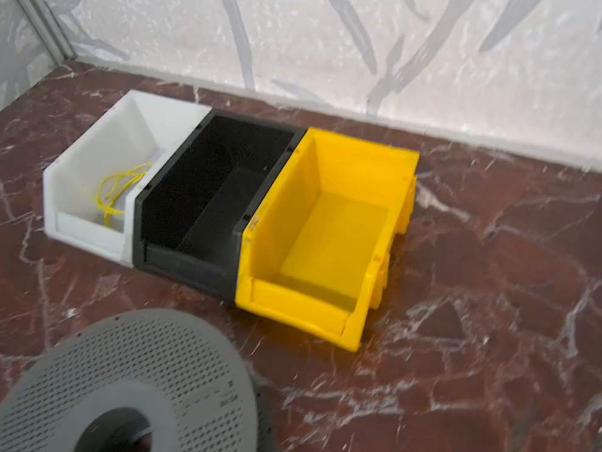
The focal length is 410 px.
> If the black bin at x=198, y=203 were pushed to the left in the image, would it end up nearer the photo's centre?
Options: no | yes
no
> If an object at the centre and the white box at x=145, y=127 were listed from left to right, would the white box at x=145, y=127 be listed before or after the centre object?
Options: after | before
before
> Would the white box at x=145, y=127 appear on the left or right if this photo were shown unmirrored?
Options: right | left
left
